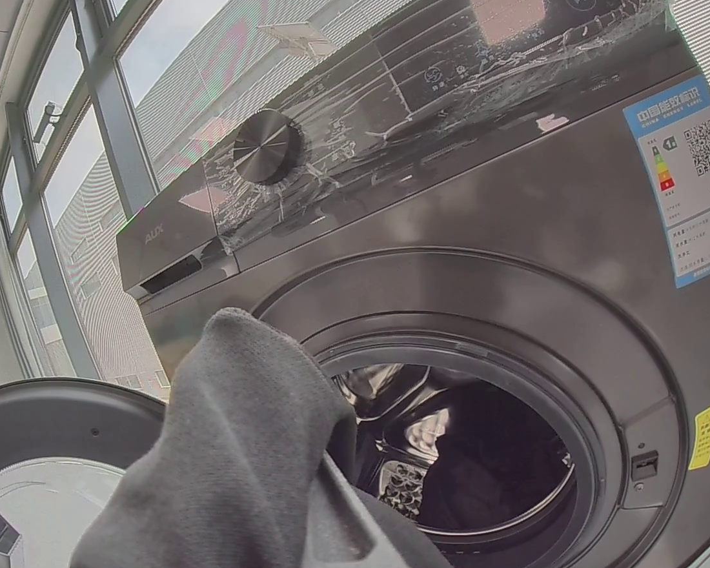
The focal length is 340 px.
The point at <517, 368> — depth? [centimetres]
22.8
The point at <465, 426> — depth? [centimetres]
56.4
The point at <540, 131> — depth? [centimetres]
17.8
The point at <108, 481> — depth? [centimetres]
26.3
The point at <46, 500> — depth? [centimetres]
21.8
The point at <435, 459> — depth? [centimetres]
58.3
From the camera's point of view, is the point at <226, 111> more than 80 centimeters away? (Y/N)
Y
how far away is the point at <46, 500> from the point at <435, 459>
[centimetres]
58.7
